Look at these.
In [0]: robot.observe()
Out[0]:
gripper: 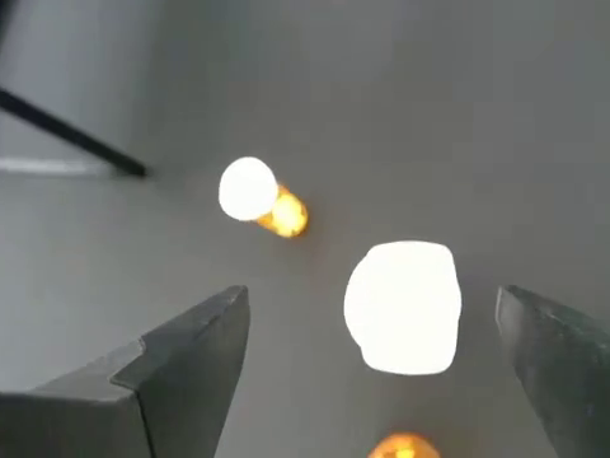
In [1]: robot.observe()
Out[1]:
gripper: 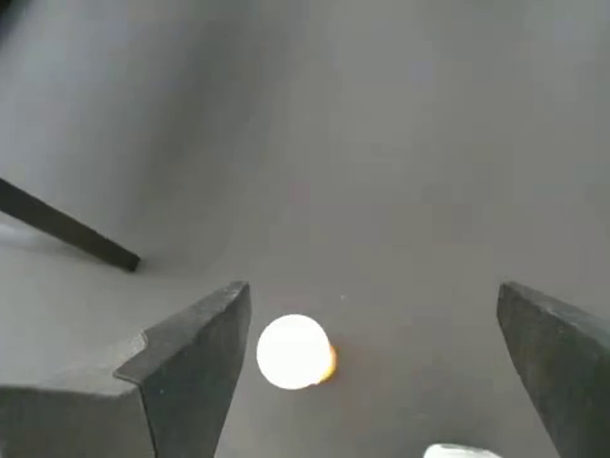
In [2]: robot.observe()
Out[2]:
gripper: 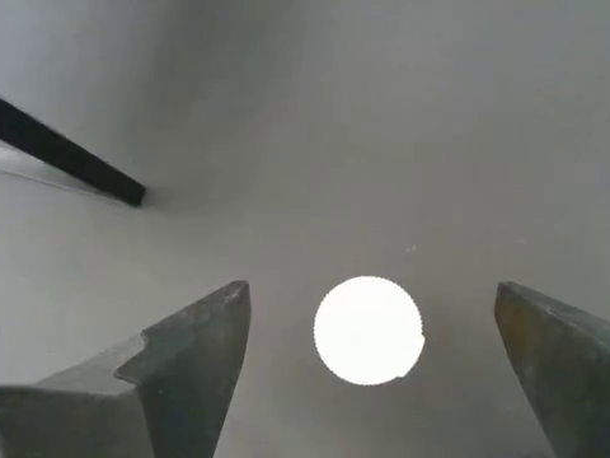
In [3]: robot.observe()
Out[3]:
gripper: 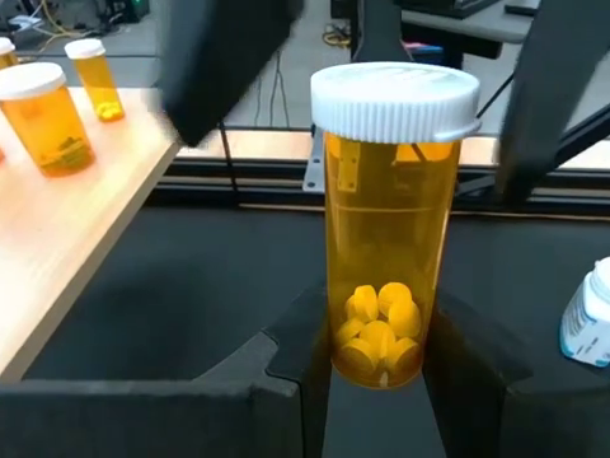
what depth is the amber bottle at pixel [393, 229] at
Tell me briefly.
Close to 6.6 cm.
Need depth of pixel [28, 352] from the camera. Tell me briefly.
Depth: 20.4 cm.
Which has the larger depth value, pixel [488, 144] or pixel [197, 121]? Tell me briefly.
Looks like pixel [488, 144].
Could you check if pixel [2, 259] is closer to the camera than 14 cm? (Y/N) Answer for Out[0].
N.
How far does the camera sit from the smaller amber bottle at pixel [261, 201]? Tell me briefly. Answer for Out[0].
Looks like 19.7 cm.
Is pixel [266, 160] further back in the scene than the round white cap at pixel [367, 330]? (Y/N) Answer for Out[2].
Y.
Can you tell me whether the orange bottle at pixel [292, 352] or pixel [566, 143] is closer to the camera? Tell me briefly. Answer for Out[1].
Looks like the orange bottle at pixel [292, 352].
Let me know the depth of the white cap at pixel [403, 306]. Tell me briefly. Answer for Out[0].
Maybe 14.0 cm.
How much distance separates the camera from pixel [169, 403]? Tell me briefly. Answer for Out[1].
Around 6.9 cm.
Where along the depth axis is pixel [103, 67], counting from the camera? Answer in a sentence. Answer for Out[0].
I'd say 33.8 cm.
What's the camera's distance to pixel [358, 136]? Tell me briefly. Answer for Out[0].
25.4 cm from the camera.
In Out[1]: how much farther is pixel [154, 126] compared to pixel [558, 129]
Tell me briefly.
Just about 4.9 cm.
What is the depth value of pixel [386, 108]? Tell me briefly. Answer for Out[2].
Estimated at 18.4 cm.
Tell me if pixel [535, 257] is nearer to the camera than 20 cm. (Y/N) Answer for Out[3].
N.
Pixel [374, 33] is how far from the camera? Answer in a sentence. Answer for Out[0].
Pixel [374, 33] sits about 26.7 cm away.
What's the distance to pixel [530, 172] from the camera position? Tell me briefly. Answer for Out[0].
Looks like 21.7 cm.
